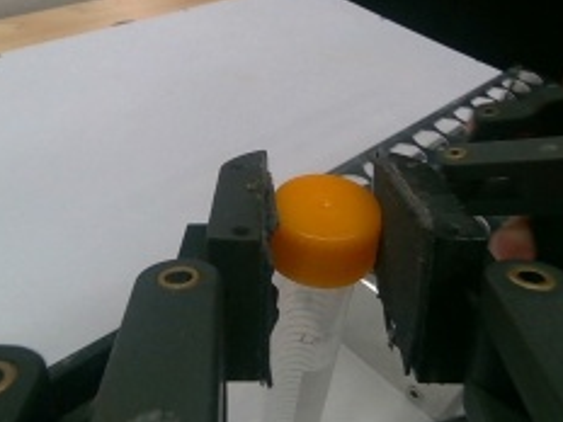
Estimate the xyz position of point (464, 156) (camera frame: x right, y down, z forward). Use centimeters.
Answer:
(5.0, -1.5, 14.5)

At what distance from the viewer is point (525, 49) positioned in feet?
3.432

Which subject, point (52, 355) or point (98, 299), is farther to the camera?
point (98, 299)

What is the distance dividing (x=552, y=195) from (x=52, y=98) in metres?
0.350

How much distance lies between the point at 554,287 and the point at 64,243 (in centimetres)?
26.5

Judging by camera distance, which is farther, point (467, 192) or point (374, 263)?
point (467, 192)

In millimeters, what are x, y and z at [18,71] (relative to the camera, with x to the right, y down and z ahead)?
(-206, -109, 401)

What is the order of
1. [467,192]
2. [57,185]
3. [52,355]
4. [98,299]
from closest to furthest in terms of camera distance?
[467,192] → [52,355] → [98,299] → [57,185]

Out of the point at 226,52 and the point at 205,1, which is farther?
the point at 205,1

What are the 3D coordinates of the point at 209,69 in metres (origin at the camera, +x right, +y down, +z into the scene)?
(-0.063, -0.124, 0.454)

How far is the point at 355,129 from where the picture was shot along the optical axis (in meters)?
0.420

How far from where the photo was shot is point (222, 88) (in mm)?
433

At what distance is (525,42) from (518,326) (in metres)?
1.132

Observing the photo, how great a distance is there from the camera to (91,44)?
17.68 inches

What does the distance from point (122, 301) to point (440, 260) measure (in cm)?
21.8

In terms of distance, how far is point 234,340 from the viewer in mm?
81

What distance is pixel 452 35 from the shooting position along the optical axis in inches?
45.53

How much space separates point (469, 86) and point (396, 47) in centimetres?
8.9

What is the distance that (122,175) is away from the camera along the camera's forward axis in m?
0.334

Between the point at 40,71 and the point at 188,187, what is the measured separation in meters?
0.177

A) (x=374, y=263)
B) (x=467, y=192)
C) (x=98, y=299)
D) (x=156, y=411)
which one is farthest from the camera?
(x=98, y=299)

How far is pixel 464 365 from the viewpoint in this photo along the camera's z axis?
0.085 m

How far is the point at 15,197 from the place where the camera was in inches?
11.96
